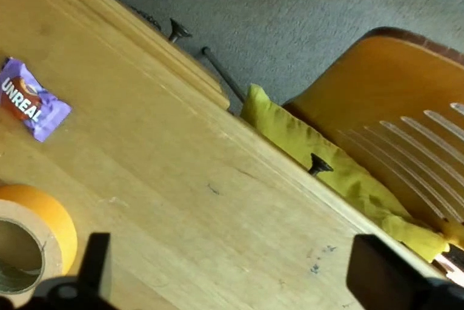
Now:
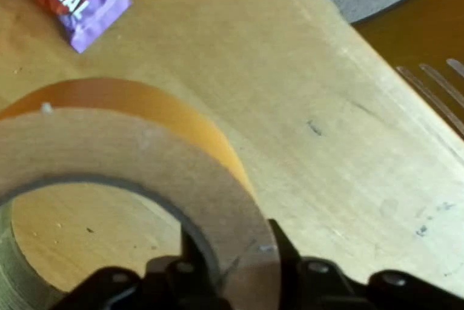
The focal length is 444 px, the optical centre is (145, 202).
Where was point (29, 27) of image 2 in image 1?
[7, 126]
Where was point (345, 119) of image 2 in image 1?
[235, 182]
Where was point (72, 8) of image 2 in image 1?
[31, 115]
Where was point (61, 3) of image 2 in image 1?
[23, 112]
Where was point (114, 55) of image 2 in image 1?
[65, 142]
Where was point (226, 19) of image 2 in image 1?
[138, 116]
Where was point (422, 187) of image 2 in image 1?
[306, 233]
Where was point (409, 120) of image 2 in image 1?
[284, 182]
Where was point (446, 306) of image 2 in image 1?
on the gripper
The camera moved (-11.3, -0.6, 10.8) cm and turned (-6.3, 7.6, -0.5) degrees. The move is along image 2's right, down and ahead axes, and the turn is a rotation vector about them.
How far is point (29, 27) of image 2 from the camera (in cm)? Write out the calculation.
In image 1: (7, 126)
Lens distortion: small
Corrected for the turn = (7, 126) rotated by (6.3, -7.6, 0.5) degrees = (-65, 67)
Shift in x = -65 − 29 = -94 px
Pixels from centre = -65 − 145 = -210 px
Depth = (focal length × move right − pixels from centre × move ahead) ÷ shift = (444 × (-11.3) − (-210) × 10.8) ÷ (-94) = (-5017.2 − (-2268)) ÷ (-94) = -2749.2 ÷ (-94) = 29.2 cm
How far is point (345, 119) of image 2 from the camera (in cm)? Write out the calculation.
In image 1: (235, 182)
Lens distortion: small
Corrected for the turn = (235, 182) rotated by (6.3, -7.6, 0.5) degrees = (176, 134)
Shift in x = 176 − 345 = -169 px
Pixels from centre = 176 − 145 = 31 px
Depth = (focal length × move right − pixels from centre × move ahead) ÷ shift = (444 × (-11.3) − 31 × 10.8) ÷ (-169) = (-5017.2 − 334.8) ÷ (-169) = -5352 ÷ (-169) = 31.7 cm
